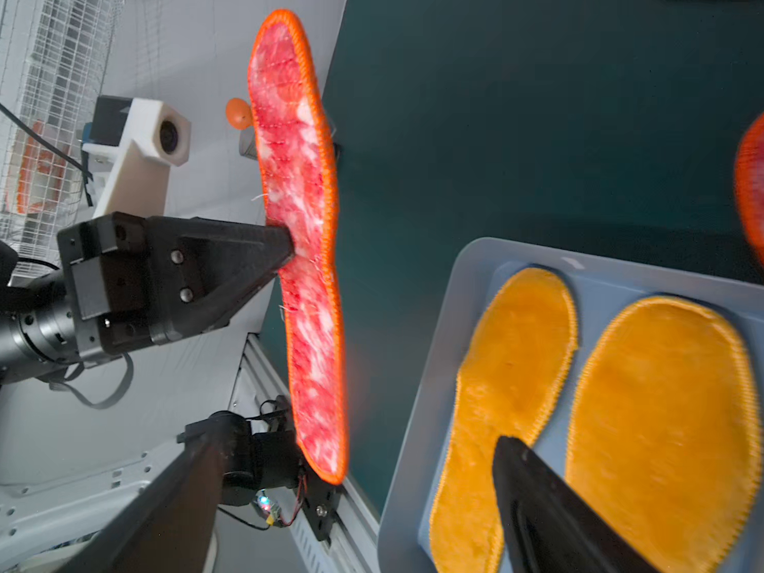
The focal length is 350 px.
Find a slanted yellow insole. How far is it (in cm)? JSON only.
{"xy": [524, 341], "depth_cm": 24.6}
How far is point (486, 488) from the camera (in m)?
0.249
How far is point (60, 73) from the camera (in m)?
0.498
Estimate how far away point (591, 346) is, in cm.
22.0
